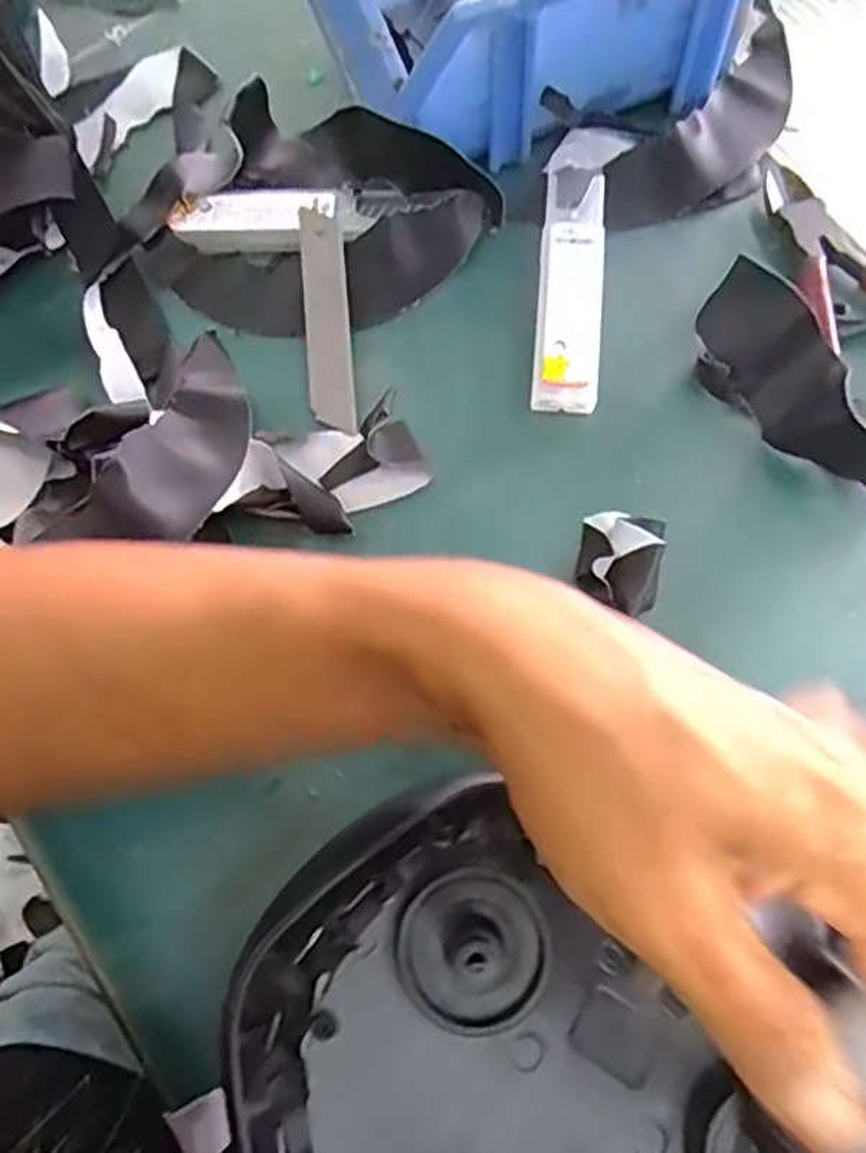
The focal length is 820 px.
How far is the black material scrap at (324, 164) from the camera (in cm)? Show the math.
Edge pixels: (230, 112), (471, 255)
Physical size ~ 11.9 cm
Apparent size = sqrt((471 - 230)**2 + (255 - 112)**2) = 280 px
Distance from the camera = focal length * physical size / apparent size = 820 * 11.9 / 280 = 34.9 cm
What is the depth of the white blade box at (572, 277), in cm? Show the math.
Edge pixels: (577, 172), (561, 413)
Physical size ~ 9.9 cm
Apparent size = sqrt((577 - 561)**2 + (413 - 172)**2) = 242 px
Distance from the camera = focal length * physical size / apparent size = 820 * 9.9 / 242 = 33.5 cm
